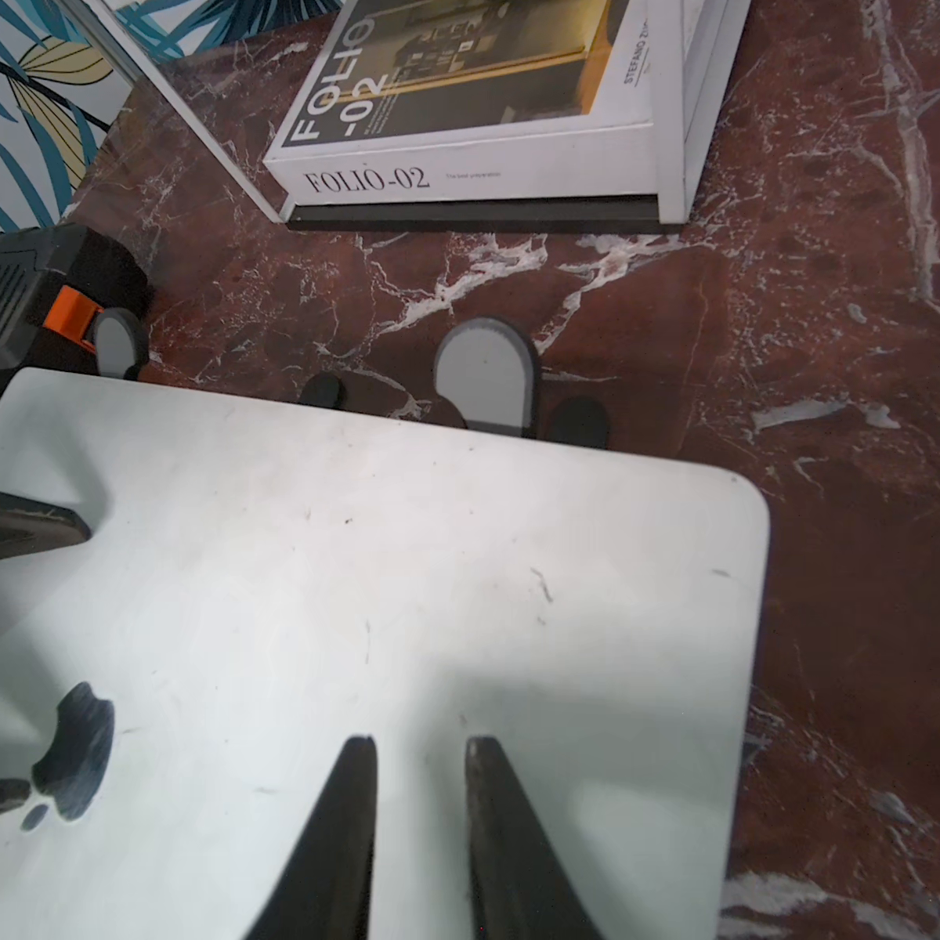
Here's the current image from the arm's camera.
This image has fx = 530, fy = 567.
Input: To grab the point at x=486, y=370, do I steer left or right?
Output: right
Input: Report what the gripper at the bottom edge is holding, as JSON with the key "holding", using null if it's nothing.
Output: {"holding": null}
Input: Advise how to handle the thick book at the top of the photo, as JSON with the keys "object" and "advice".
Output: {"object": "thick book", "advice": "Grip it firmly by the spine and support its weight from below, taking care not to knock the white frame around it."}
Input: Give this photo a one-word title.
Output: Tabletop
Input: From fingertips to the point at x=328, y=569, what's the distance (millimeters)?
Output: 52 millimetres
